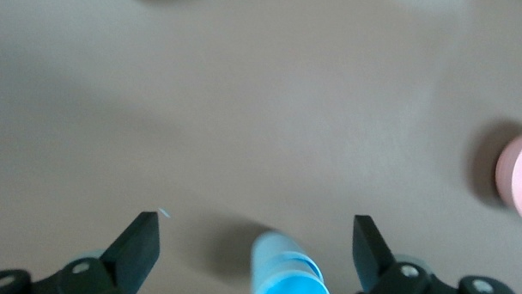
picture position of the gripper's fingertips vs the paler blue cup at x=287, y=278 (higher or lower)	higher
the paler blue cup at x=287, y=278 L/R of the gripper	right
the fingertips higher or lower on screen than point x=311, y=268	higher
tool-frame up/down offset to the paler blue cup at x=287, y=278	10 cm down
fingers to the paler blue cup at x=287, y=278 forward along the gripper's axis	12 cm
